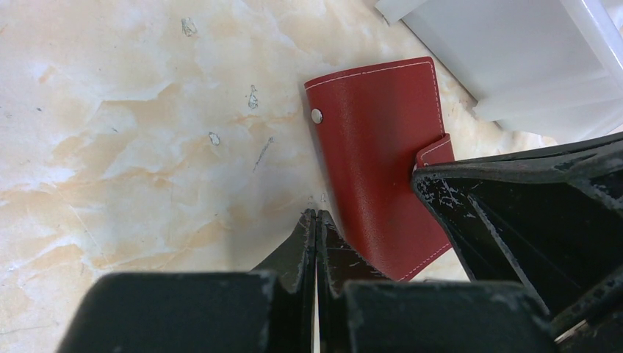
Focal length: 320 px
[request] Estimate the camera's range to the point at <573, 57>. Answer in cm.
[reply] 14 centimeters.
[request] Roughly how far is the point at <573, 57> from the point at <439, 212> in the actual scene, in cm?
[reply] 9 centimeters.
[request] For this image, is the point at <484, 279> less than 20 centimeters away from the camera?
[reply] Yes.
